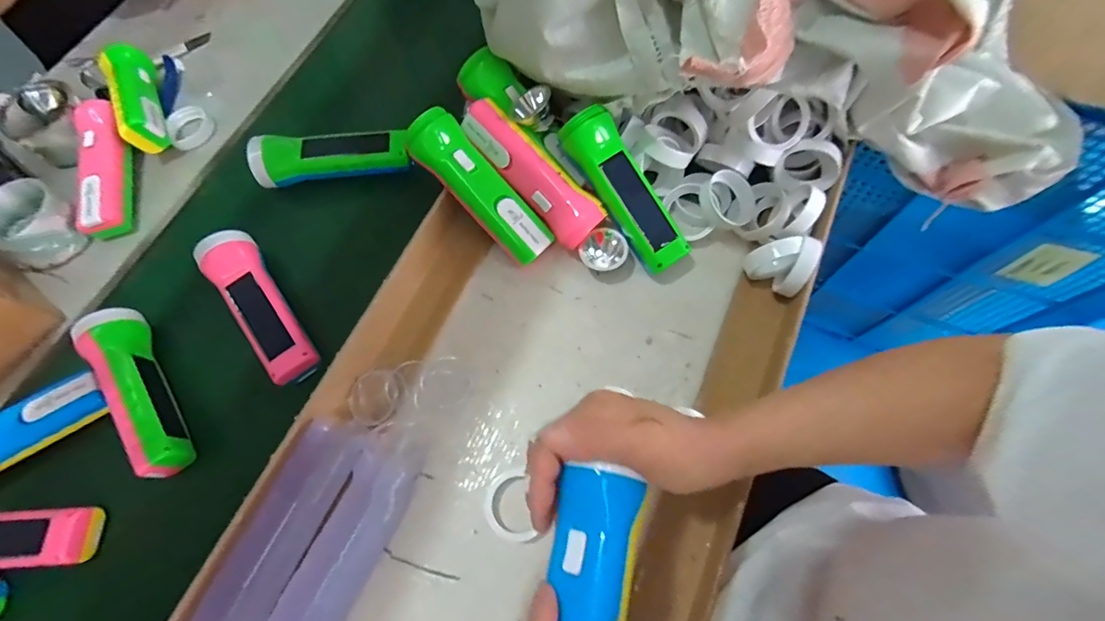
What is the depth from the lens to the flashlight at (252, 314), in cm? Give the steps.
Edge pixels: (211, 233), (305, 377)
Actual size across the view: about 16.2 cm
Apparent size = sqrt((305 - 211)^2 + (377 - 233)^2) = 172 px
Focal length: about 480 px
Depth = focal length * actual size / apparent size = 480 * 16.2 / 172 = 45.2 cm
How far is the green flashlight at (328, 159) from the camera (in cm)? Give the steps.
Edge pixels: (248, 164), (404, 145)
Actual size across the view: about 16.9 cm
Apparent size = sqrt((404 - 248)^2 + (164 - 145)^2) = 157 px
Depth = focal length * actual size / apparent size = 480 * 16.9 / 157 = 51.7 cm
